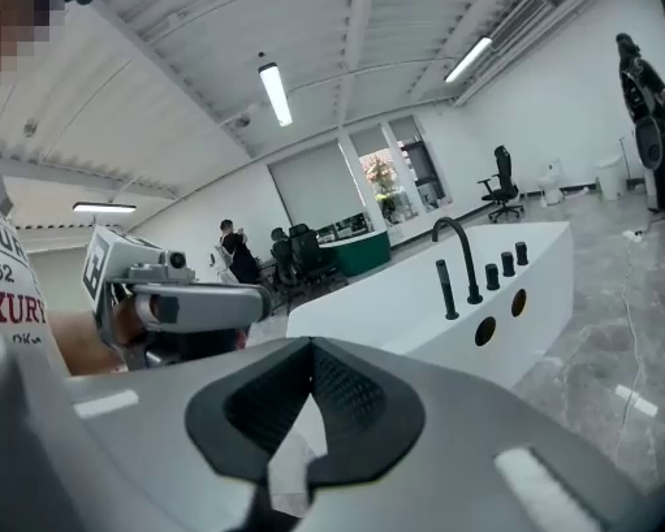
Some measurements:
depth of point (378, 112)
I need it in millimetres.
about 3271 mm
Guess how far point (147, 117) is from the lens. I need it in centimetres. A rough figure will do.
about 122 cm
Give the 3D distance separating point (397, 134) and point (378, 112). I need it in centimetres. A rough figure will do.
about 68 cm
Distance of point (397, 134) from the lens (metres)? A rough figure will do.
about 3.66 m
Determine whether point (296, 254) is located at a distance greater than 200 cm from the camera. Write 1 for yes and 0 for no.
1
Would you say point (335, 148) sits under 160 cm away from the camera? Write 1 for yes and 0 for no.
0
